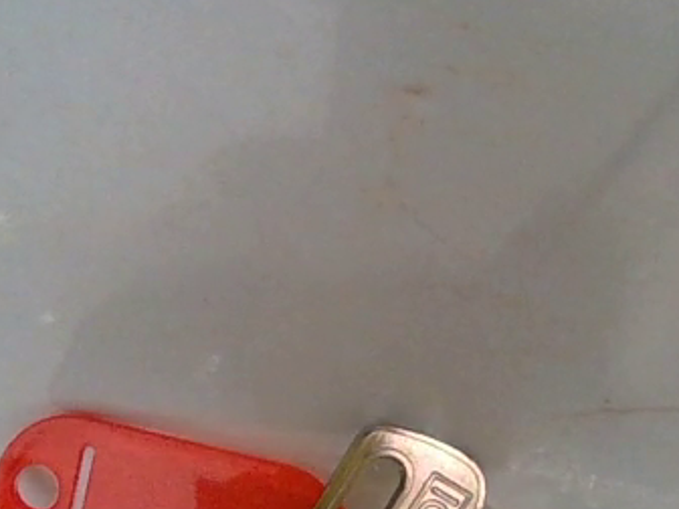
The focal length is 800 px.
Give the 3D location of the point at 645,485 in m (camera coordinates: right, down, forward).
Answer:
(0.039, 0.029, 0.100)

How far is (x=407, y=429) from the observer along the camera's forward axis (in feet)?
0.33

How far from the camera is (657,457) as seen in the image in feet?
0.32

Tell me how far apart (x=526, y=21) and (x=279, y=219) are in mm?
34

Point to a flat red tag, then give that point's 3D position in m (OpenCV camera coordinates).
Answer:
(152, 505), at (-0.025, 0.034, 0.104)

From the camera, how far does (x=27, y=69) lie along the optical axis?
0.09 metres

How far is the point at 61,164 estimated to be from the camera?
0.304ft

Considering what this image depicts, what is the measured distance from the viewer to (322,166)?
0.09m

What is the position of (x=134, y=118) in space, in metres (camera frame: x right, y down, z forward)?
(-0.023, -0.015, 0.090)

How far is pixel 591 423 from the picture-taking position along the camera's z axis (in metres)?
0.10

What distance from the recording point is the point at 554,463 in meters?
0.10

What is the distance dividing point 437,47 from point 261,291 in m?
0.03

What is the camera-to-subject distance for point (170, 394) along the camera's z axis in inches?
4.00
